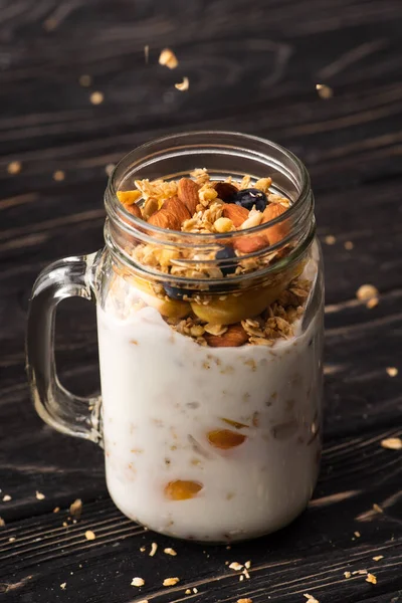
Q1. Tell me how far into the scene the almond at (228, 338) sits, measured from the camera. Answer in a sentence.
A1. The depth is 22.6 in.

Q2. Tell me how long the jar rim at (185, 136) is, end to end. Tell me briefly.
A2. Best guess, 2.8 in.

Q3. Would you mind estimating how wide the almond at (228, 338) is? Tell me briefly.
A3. Around 0.5 in across.

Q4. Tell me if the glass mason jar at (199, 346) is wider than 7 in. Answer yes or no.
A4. no

